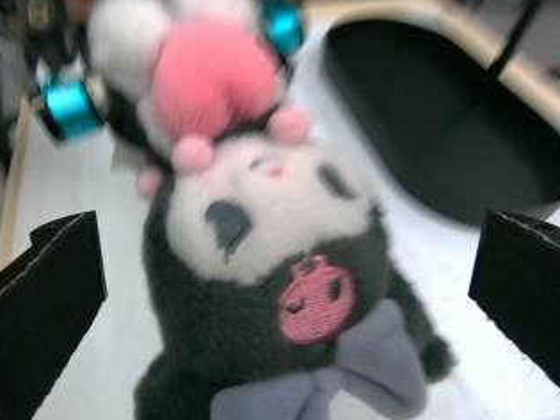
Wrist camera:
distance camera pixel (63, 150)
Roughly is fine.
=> about 33 cm
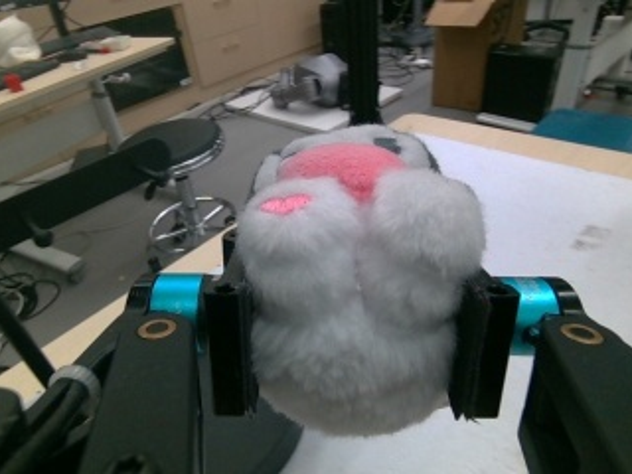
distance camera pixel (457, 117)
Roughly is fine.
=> about 227 cm
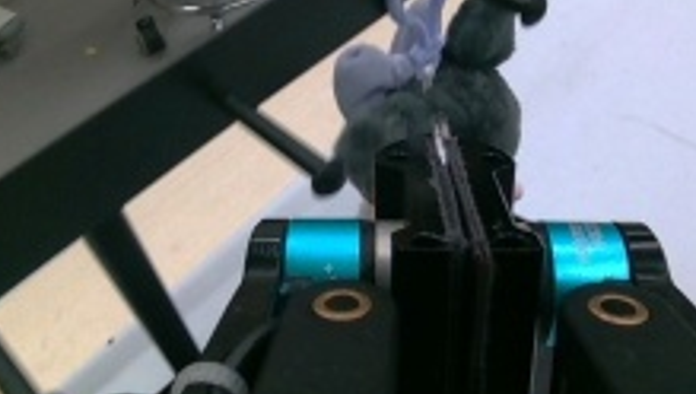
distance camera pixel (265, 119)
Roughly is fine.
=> about 16 cm
